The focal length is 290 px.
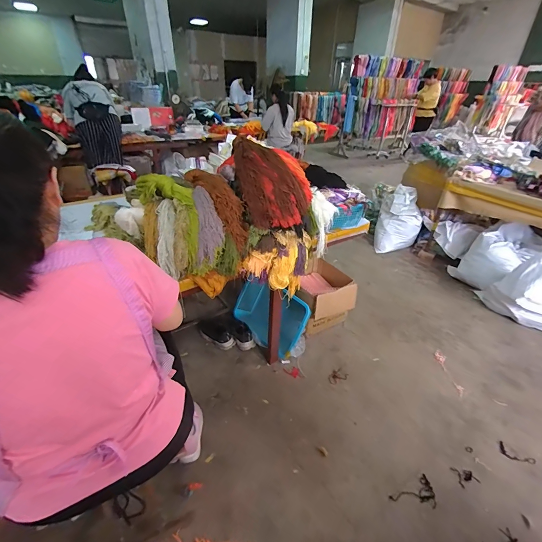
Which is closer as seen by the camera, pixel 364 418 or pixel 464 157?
pixel 364 418

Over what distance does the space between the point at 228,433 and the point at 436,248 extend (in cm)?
208.1

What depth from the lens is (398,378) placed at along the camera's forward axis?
1.396 meters

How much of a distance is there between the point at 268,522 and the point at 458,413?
0.907 meters

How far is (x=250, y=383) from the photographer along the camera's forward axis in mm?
1357

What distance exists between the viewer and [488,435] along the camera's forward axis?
120.2 cm

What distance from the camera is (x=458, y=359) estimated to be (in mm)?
1545

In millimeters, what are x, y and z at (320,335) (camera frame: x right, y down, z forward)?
(276, 359, 1629)

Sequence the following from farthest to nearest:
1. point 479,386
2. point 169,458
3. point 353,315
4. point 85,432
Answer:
point 353,315
point 479,386
point 169,458
point 85,432

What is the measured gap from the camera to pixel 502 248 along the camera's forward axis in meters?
1.975

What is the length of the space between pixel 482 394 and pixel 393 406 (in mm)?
498

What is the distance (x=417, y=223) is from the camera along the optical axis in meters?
2.361

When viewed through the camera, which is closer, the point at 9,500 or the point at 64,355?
the point at 64,355

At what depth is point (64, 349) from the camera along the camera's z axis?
1.524 feet

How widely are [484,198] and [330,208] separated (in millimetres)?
1493

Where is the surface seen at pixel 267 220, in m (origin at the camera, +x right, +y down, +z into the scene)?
(-0.013, -0.166, 0.960)

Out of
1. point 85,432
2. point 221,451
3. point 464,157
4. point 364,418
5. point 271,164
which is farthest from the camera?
point 464,157

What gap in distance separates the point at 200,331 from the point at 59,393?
1.149 m

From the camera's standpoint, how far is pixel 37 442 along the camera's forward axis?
49.8cm

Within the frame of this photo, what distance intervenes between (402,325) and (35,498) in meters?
1.743

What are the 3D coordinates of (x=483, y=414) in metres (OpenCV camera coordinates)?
(0.969, 0.653, 1.325)

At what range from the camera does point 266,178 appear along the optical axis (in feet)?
3.196

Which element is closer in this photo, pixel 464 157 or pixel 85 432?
pixel 85 432
